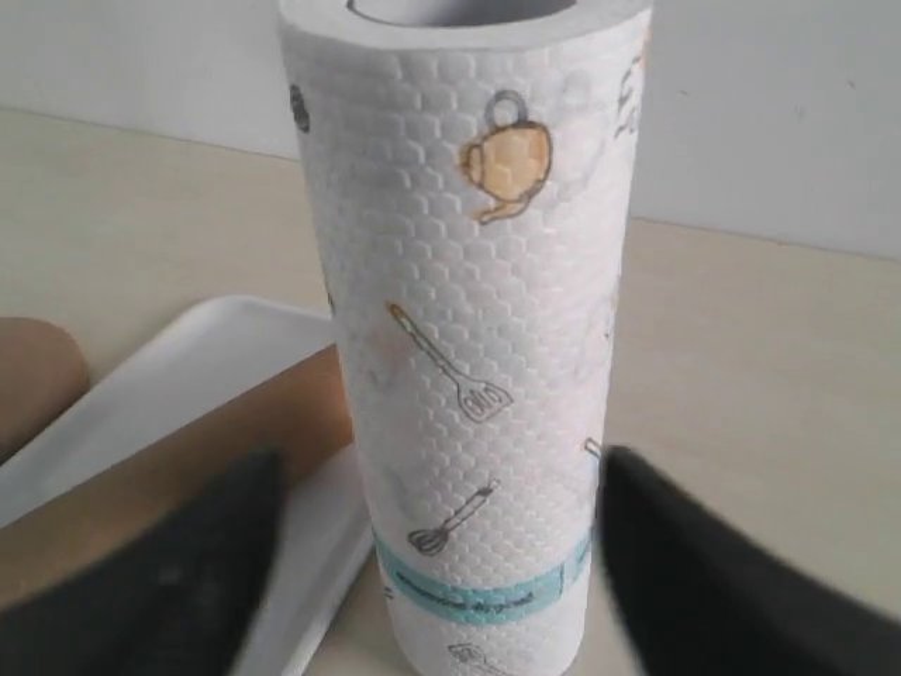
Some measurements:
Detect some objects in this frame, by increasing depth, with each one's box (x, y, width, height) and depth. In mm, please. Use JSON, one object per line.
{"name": "brown cardboard tube", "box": [0, 346, 352, 262], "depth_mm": 343}
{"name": "white plastic tray", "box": [0, 296, 372, 380], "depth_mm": 445}

